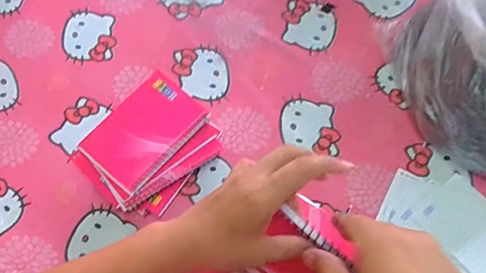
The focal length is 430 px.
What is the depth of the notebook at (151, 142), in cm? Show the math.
Edge pixels: (103, 173), (185, 92)
Real span ~ 12.9 cm
Span in the image = sqrt((185 - 103)**2 + (173 - 92)**2) = 115 px
Depth = focal length * real span / span in the image = 430 * 12.9 / 115 = 48.2 cm
